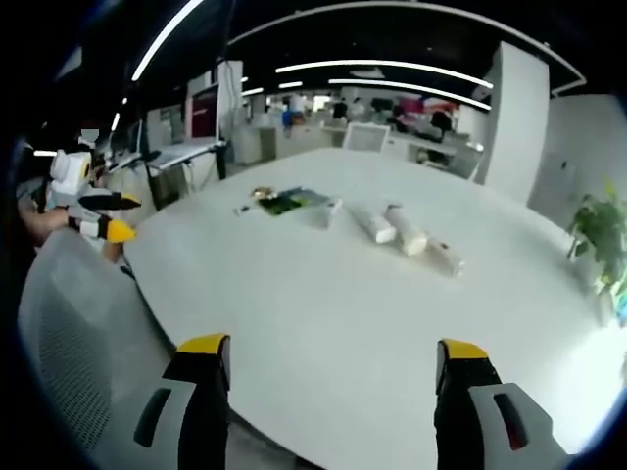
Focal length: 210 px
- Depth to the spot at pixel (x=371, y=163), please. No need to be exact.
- approximately 88 centimetres
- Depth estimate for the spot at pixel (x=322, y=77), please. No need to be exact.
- approximately 375 centimetres
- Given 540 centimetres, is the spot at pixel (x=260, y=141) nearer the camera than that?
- yes
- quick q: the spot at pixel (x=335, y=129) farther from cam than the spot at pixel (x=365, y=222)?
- yes
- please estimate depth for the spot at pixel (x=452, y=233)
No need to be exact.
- approximately 41 centimetres
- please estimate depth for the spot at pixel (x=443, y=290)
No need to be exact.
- approximately 28 centimetres
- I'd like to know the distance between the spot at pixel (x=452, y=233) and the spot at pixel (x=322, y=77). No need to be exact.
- approximately 520 centimetres
